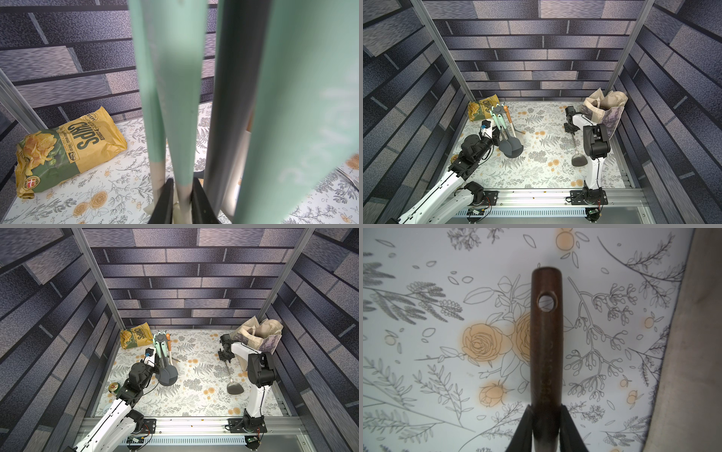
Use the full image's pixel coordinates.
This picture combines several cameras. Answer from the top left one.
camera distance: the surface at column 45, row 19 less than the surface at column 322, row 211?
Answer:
No.
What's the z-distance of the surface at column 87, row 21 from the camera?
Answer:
38.9 centimetres.
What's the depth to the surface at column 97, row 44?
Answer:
42.6 centimetres.
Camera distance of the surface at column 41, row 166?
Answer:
31.4 centimetres.
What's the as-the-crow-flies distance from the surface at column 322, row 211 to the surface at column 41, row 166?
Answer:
66.6 centimetres.
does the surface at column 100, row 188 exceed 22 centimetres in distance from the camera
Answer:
Yes.
